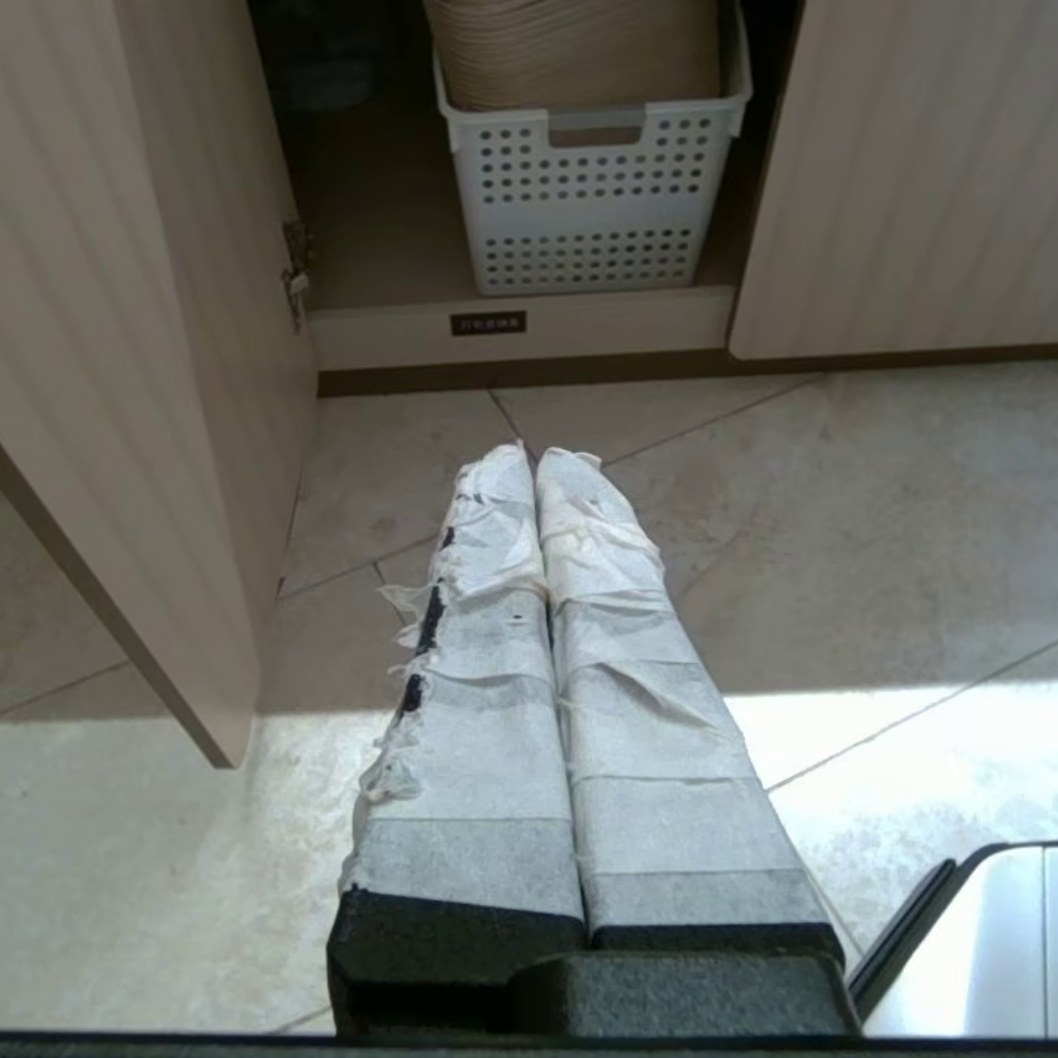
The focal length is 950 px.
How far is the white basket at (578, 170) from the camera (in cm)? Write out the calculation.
Physical size ≈ 23.0 cm
Endpoints: (460, 187), (727, 149)
Size in pixels = √((727 - 460)² + (187 - 149)²) = 270 px
Distance = focal length × physical size / size in pixels = 950 × 23.0 / 270 = 80.9 cm
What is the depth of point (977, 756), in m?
0.724
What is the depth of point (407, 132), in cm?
111.0
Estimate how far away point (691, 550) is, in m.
0.855
